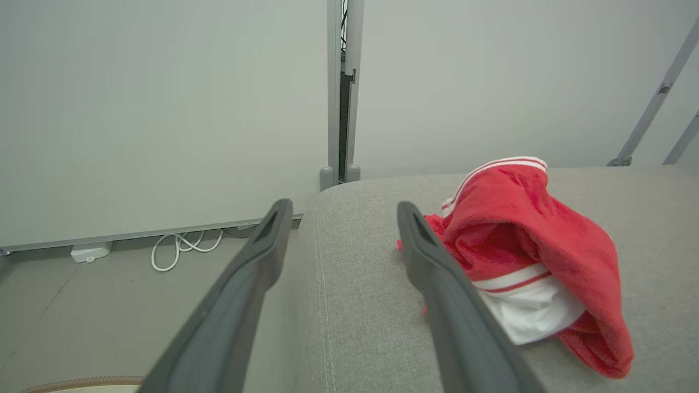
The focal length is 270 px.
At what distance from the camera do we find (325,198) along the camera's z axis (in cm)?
47.3

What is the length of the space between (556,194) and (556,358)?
0.318 meters

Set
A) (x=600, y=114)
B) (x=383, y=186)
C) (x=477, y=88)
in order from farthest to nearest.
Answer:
(x=600, y=114) > (x=477, y=88) > (x=383, y=186)

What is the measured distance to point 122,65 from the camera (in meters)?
0.523

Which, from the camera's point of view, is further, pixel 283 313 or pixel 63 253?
pixel 63 253

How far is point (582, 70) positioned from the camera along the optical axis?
74.9 cm

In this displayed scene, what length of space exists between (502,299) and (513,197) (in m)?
0.086

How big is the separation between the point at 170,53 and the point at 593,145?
1336 mm

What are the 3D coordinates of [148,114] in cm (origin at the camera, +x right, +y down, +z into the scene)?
(-44.5, -17.7, 58.4)

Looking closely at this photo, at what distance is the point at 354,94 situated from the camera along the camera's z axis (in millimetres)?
658

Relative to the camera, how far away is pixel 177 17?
50.1 centimetres

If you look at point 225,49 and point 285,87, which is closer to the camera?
point 225,49

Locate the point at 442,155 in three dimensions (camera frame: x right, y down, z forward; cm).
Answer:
(29.6, -11.8, 82.6)

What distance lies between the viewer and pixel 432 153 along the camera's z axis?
2.668 ft

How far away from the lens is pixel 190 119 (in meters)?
0.611

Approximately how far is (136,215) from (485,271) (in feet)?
2.794

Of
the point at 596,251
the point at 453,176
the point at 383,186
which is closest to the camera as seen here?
the point at 596,251

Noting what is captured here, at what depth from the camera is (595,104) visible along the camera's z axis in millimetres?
832

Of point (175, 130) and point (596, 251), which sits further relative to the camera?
point (175, 130)

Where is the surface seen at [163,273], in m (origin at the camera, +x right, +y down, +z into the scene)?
(-0.510, 0.221, 0.727)

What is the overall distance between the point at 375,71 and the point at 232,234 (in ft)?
2.132

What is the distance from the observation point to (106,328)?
23.21 inches

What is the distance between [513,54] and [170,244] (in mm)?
1121
